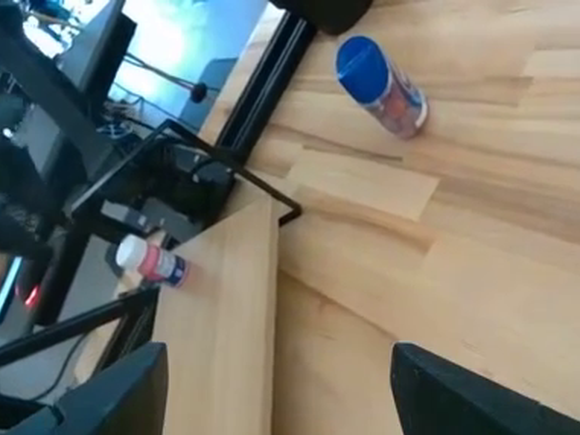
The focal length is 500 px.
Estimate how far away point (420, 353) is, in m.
0.10
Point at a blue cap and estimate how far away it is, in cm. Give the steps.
Location: (361, 63)
Edge pixels: (363, 37), (363, 102)
Span in pixels = 102 − 37 = 65 px
True span ≈ 5.5 cm
Depth = focal length × true span / span in pixels = 500 × 5.5 / 65 = 42.3 cm
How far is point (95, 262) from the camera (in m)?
1.09
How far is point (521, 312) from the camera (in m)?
0.33
